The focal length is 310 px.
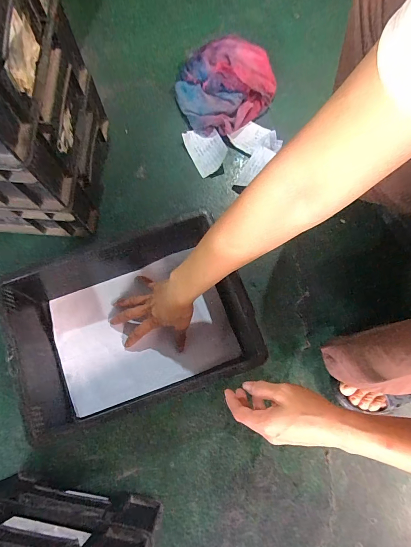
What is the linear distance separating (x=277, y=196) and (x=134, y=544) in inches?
16.45

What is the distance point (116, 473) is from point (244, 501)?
20.8 centimetres

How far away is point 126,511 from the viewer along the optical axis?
16.76 inches

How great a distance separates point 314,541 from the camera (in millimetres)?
419

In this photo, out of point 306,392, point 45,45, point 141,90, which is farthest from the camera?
point 141,90

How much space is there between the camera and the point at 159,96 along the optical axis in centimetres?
69.3

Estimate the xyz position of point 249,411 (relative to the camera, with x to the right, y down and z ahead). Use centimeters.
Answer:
(5.0, 15.9, 33.4)

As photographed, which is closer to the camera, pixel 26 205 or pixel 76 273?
pixel 26 205

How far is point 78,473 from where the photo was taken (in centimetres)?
45.3

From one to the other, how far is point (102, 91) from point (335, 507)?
848mm

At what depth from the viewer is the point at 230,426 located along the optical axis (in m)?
0.478

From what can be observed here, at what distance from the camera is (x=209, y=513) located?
1.433 feet

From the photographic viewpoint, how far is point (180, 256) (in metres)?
0.556

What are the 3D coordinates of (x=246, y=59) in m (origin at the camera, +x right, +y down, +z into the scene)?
(0.080, -0.408, 0.670)

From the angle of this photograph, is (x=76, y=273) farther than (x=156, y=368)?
Yes

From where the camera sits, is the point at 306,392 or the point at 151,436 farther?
the point at 151,436

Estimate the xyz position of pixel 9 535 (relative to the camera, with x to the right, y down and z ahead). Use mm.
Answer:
(-193, 259, 270)

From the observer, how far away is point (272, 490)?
446 millimetres

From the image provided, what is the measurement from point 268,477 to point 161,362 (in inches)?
9.96

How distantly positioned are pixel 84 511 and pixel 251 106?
74.0cm

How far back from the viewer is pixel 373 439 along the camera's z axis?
264 mm

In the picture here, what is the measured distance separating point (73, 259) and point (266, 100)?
19.23 inches

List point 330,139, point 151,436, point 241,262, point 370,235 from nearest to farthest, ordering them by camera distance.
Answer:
point 330,139
point 241,262
point 151,436
point 370,235
